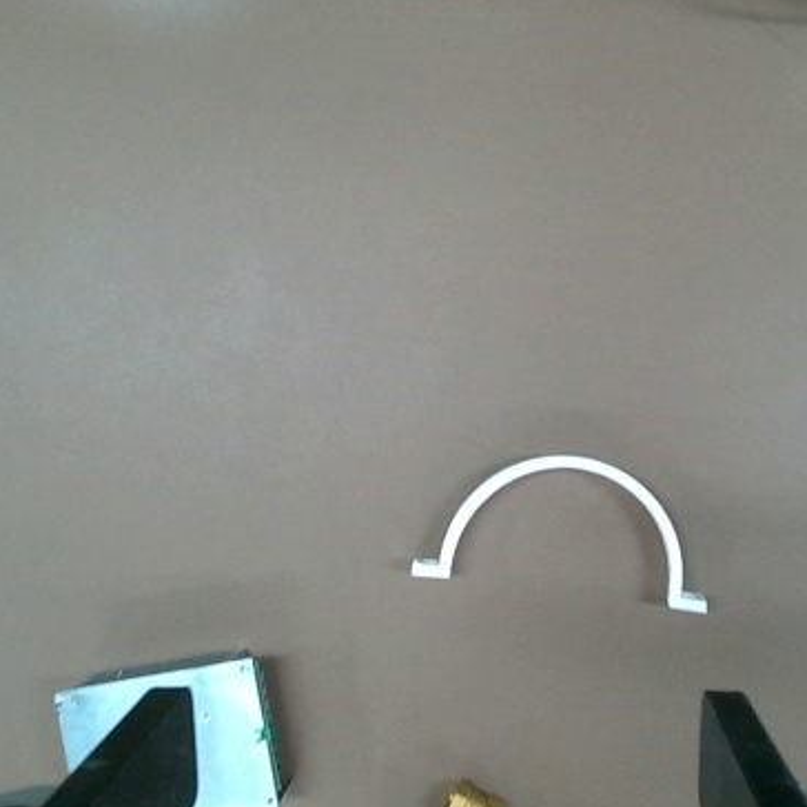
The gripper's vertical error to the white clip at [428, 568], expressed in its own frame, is 7.6 centimeters down.
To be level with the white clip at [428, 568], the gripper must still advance 39.9 centimeters.
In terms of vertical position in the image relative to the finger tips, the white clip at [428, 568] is further up.
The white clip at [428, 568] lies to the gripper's left.
